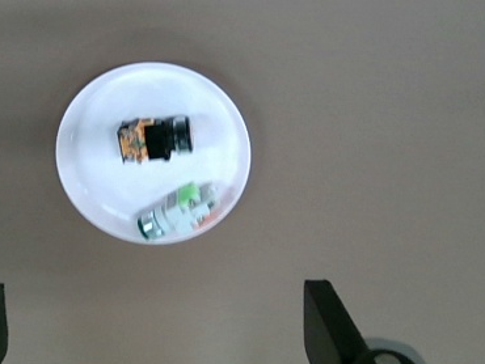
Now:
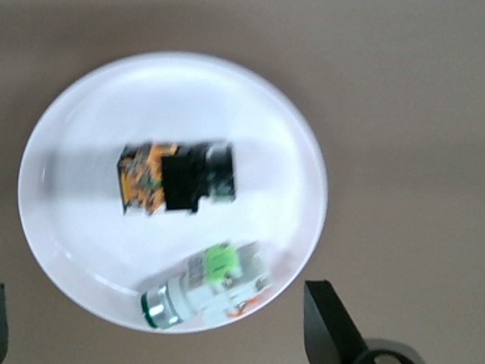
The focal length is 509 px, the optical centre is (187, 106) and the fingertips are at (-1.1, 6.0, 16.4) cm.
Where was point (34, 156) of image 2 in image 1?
[65, 129]
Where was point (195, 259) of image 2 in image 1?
[172, 194]
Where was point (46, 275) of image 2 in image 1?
[75, 208]
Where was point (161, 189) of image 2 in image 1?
[145, 146]
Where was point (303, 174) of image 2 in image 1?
[237, 137]
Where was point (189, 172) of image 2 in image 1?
[162, 135]
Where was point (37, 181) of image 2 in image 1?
[67, 145]
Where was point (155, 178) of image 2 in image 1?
[141, 140]
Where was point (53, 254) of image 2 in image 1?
[79, 194]
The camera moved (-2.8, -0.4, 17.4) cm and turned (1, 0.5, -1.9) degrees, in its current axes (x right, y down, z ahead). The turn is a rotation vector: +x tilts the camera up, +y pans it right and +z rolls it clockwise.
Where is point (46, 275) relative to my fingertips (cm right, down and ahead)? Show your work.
Same point in image 1: (75, 208)
Lens distortion: small
Corrected for the turn = (75, 208) rotated by (-1, -0.5, 1.9) degrees = (66, 214)
Parallax in y = 214 - 275 = -61 px
Pixels from centre = 214 - 106 = 108 px
Depth = (focal length × move down - pixels from centre × move ahead) / parallax = (509 × (-0.4) - 108 × 17.4) / (-61) = (-203.6 - 1879.2) / (-61) = -2082.8 / (-61) = 34.1 cm
Right of the camera = (x - centre x) × depth / focal length = (46 - 187) × 34.1 / 509 = -9.4 cm
Down from the camera = (y - centre y) × depth / focal length = (275 - 106) × 34.1 / 509 = 11.3 cm
Offset = (right, down, depth) - fingertips = (-9.4, 11.3, 34.1) - (-1.1, 6.0, 16.4) = (-8.3, 5.3, 17.7) cm
Is that point where the fingertips would close? no
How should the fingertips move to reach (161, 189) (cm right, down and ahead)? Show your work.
Same point in image 1: (145, 146)
Lens distortion: small
Corrected for the turn = (145, 146) rotated by (-1, -0.5, 1.9) degrees = (139, 153)
Parallax in y = 153 - 189 = -36 px
Pixels from centre = 153 - 106 = 47 px
Depth = (focal length × move down - pixels from centre × move ahead) / parallax = (509 × (-0.4) - 47 × 17.4) / (-36) = (-203.6 - 817.8) / (-36) = -1021.4 / (-36) = 28.4 cm
Right of the camera = (x - centre x) × depth / focal length = (161 - 187) × 28.4 / 509 = -1.5 cm
Down from the camera = (y - centre y) × depth / focal length = (189 - 106) × 28.4 / 509 = 4.6 cm
Offset = (right, down, depth) - fingertips = (-1.5, 4.6, 28.4) - (-1.1, 6.0, 16.4) = (-0.4, -1.4, 12.0) cm
Is that point where the fingertips would close? no
